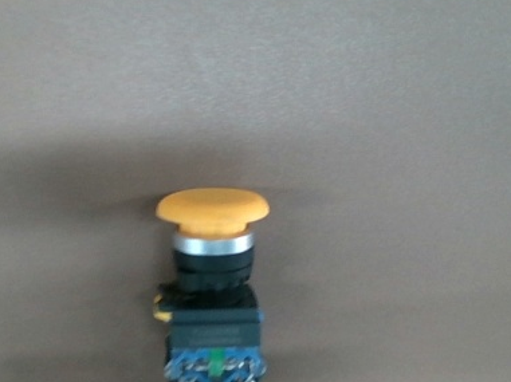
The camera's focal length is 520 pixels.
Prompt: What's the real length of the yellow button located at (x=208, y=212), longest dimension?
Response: around 4.0 centimetres

